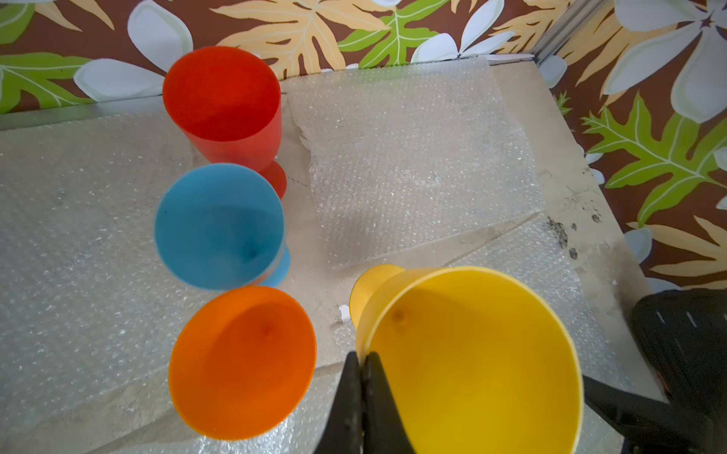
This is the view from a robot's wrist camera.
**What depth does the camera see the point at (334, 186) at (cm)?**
37.7 cm.

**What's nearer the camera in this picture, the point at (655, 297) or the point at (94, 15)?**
The point at (94, 15).

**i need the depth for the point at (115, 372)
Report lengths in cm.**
26.8 cm.

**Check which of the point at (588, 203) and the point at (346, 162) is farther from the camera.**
The point at (588, 203).

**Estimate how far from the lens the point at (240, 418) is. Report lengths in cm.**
16.5 cm.

